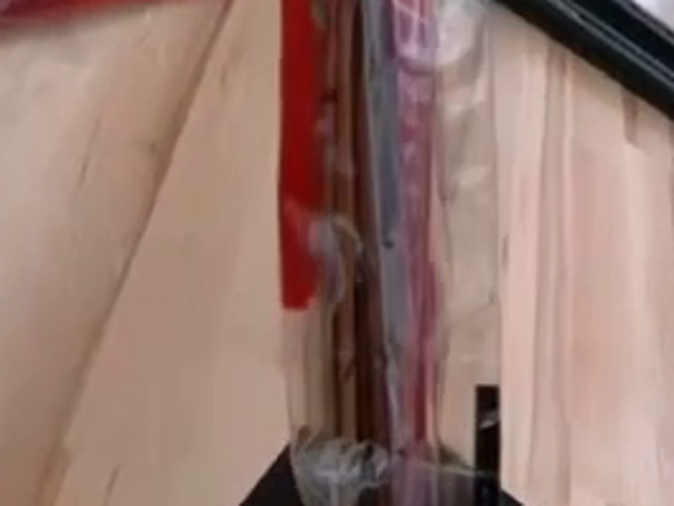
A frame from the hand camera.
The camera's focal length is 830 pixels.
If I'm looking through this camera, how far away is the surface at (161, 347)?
about 31.0 centimeters
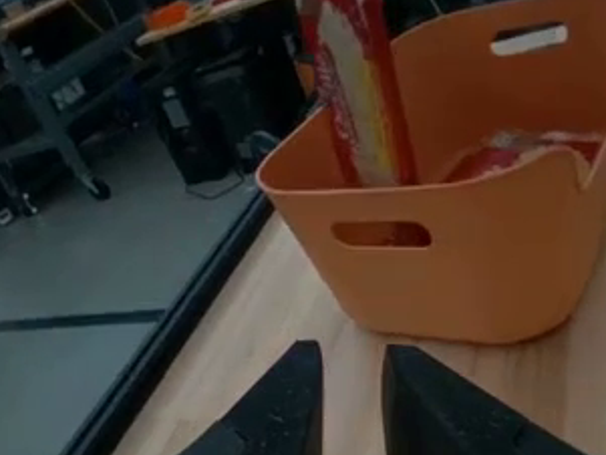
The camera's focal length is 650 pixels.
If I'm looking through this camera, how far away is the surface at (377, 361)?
about 38.8 centimeters
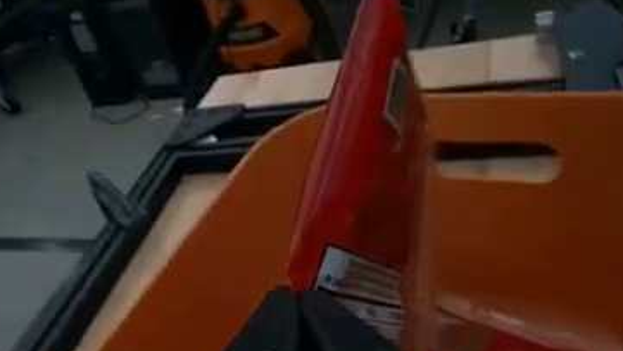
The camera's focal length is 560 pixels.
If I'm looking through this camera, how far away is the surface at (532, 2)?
about 252.9 centimeters
